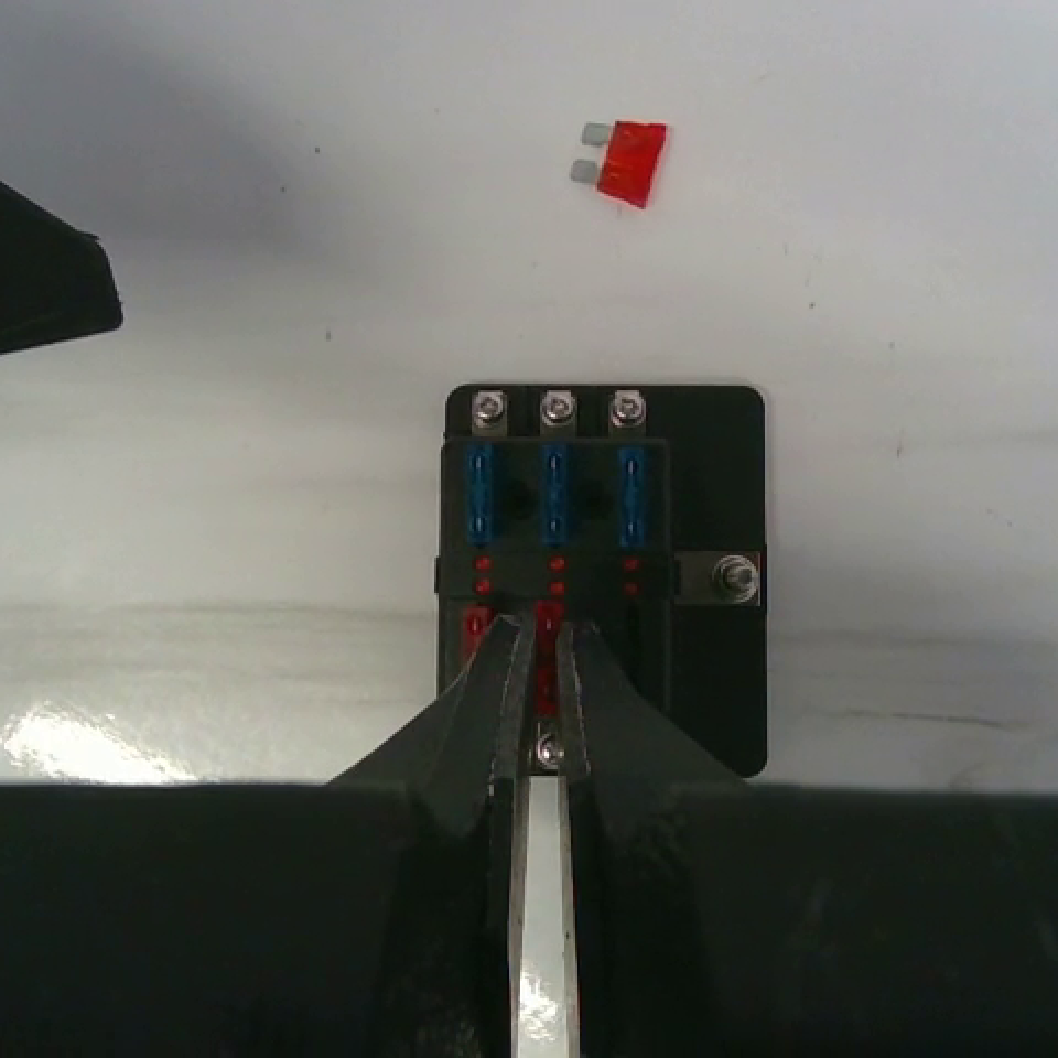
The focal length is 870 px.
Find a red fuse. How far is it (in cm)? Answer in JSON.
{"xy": [631, 144], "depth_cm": 19.6}
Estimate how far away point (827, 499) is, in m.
0.192
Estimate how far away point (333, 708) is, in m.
0.191
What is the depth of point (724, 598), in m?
0.186
